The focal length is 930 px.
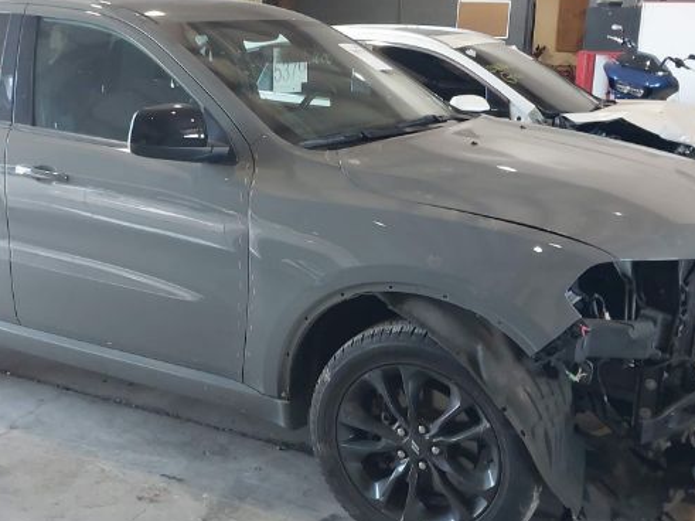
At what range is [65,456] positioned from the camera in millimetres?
3359

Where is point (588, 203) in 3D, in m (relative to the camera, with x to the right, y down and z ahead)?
(0.67, -0.16, 2.69)

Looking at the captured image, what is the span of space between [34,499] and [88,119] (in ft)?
4.29

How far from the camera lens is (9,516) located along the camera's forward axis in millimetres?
2947

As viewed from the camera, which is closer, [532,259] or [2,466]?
[532,259]

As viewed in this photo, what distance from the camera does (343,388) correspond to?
9.35 ft

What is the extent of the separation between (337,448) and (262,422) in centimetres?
88

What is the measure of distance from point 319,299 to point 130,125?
85 cm

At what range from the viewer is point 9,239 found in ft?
10.8

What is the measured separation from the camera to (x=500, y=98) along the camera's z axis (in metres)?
6.38

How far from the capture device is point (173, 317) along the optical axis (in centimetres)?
307

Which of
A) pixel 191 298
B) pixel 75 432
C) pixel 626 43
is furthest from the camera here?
pixel 626 43

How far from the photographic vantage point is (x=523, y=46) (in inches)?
553

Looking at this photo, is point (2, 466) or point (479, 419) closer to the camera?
point (479, 419)

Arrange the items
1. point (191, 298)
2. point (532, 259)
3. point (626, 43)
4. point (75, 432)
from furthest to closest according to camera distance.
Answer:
point (626, 43) → point (75, 432) → point (191, 298) → point (532, 259)

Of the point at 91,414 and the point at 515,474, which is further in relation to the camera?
the point at 91,414

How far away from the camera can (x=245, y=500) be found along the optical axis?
3.14 metres

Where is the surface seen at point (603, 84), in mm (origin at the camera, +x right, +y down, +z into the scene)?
(3177, -2199, 11899)

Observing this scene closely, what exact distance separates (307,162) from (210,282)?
501 millimetres

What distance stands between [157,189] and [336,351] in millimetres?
782

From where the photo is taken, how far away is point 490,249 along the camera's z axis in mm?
2578

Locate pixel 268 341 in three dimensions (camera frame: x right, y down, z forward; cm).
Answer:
(-25, 26, 293)

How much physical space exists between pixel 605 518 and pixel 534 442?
38cm
